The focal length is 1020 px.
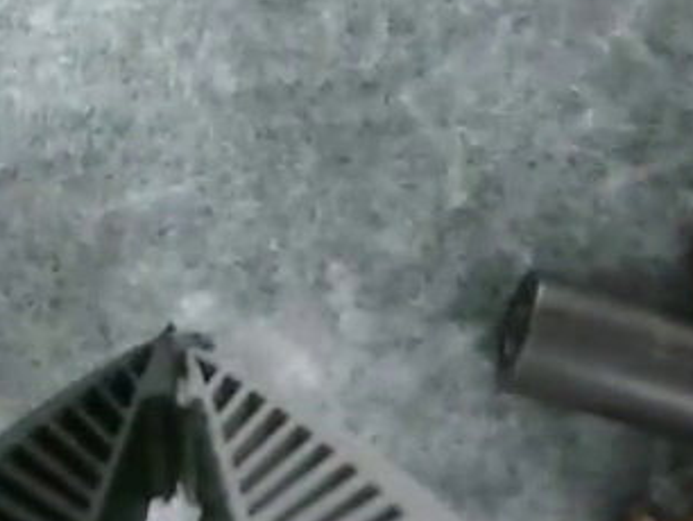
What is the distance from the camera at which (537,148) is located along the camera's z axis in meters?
0.16

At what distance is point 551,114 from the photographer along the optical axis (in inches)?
6.37

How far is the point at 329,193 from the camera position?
0.16 m

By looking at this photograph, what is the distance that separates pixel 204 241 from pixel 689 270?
7.2cm

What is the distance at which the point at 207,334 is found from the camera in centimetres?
15.5

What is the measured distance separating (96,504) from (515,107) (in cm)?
9.2

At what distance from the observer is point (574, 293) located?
150mm

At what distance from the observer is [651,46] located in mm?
164

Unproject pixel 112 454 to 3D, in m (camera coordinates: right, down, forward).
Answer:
(-0.026, 0.021, 0.111)

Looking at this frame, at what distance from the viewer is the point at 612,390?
0.15m

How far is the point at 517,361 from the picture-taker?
0.15 meters

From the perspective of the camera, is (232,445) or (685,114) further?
(685,114)

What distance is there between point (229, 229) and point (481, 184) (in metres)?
0.04

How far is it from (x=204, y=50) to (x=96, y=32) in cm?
1.8

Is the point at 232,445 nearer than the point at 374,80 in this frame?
Yes

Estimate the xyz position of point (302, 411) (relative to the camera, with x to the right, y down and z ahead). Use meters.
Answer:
(-0.005, 0.017, 0.115)
